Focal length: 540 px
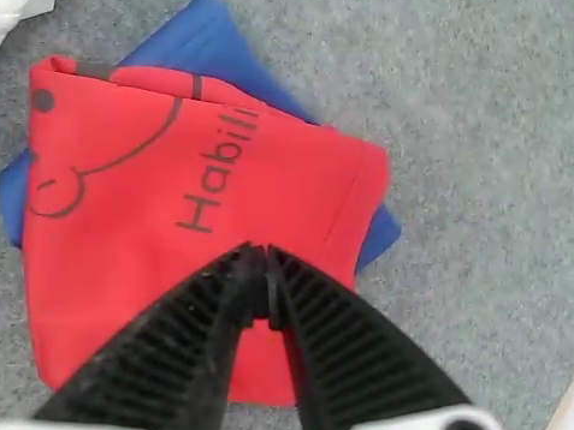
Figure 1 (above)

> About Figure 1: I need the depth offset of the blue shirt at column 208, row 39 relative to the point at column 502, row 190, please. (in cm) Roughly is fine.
about -13 centimetres
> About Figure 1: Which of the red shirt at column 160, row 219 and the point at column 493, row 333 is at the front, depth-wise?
the red shirt at column 160, row 219
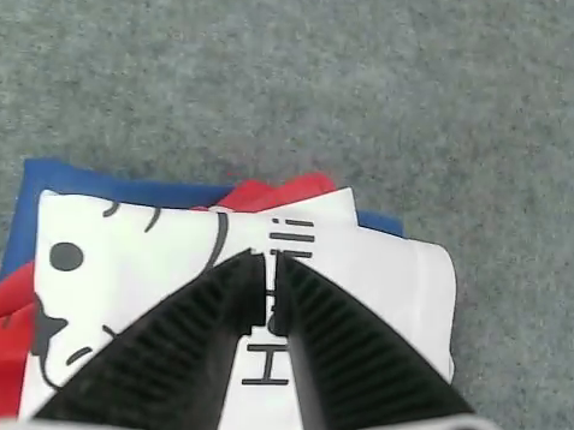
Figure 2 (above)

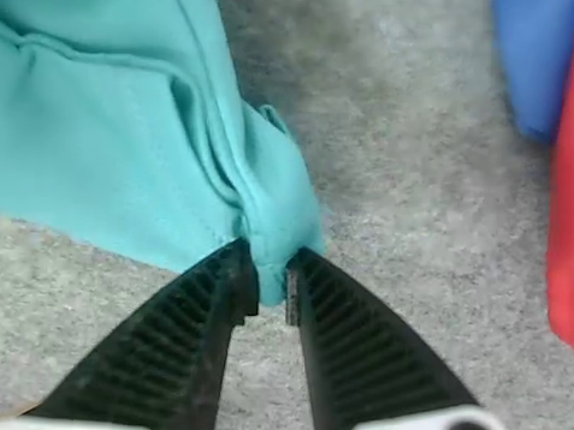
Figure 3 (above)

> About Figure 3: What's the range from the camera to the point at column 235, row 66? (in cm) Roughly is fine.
about 14 centimetres
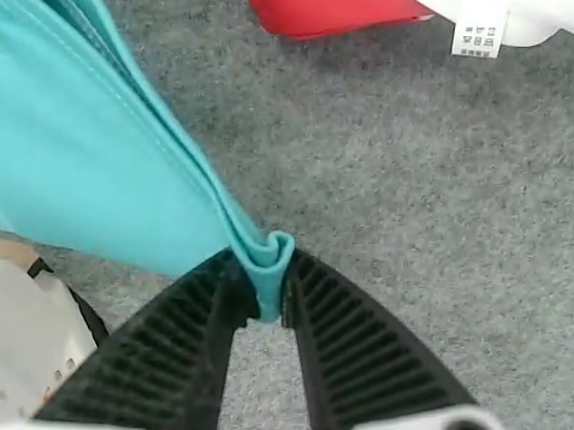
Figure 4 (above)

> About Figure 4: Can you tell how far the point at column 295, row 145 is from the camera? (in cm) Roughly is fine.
about 23 centimetres
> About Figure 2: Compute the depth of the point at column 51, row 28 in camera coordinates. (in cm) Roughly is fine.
about 25 centimetres
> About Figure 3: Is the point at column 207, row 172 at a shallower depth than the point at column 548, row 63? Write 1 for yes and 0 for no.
0
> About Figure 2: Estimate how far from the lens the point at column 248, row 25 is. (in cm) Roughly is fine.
about 27 centimetres
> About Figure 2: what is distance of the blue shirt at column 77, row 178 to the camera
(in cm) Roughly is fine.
about 23 centimetres
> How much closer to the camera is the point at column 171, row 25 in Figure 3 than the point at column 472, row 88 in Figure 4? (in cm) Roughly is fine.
10 centimetres
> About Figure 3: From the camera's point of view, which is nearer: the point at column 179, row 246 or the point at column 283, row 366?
the point at column 179, row 246
